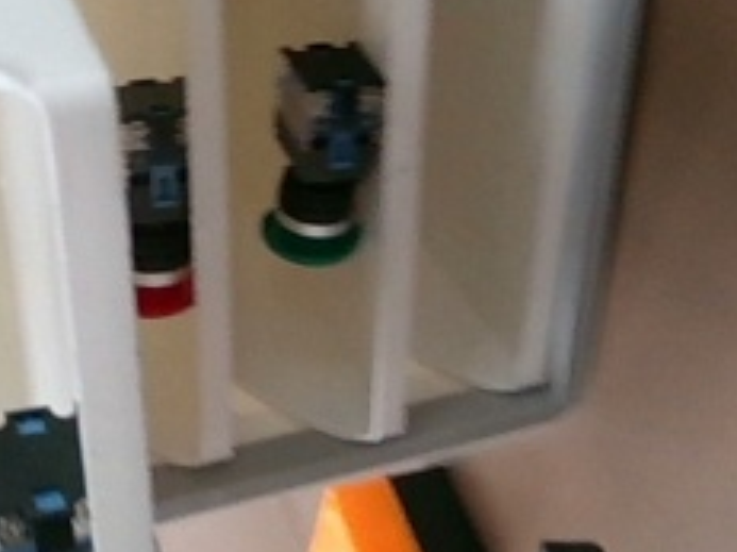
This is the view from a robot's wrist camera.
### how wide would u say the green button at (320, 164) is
34 mm.

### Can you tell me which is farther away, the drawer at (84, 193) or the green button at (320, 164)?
The green button.

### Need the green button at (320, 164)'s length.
82 mm.

